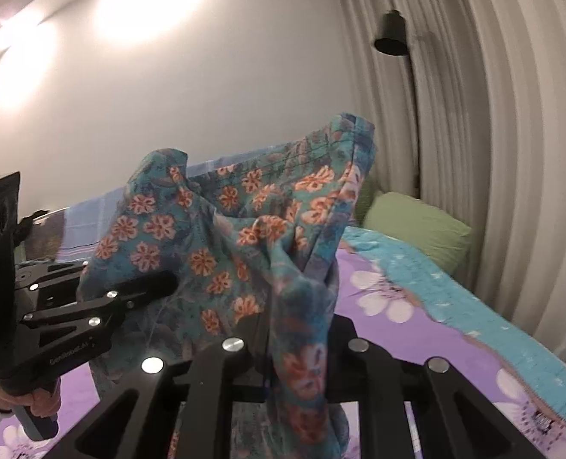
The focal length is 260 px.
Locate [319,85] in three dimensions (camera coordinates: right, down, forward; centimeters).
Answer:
(20.6, -82.9, 135.1)

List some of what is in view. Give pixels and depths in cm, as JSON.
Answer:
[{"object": "green pillow", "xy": [414, 229], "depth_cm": 79.4}]

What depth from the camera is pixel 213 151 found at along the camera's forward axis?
1339 mm

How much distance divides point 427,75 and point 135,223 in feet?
3.50

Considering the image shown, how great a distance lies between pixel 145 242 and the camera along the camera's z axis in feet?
0.55

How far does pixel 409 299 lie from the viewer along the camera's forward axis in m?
0.54

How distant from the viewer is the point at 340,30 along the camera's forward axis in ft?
4.13

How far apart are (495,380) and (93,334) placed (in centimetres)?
47.7

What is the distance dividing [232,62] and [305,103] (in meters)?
0.48

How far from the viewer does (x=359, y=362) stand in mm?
74

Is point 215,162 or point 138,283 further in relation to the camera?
point 215,162

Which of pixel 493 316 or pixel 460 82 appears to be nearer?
pixel 493 316

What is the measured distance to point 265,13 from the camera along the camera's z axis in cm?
117.6

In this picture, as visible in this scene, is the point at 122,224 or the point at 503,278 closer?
the point at 122,224

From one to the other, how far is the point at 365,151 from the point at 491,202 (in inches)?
30.83

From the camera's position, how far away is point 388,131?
1.09 m

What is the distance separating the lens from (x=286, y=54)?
1278 millimetres

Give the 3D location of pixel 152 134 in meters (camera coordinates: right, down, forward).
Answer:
(-0.726, -0.525, 1.271)
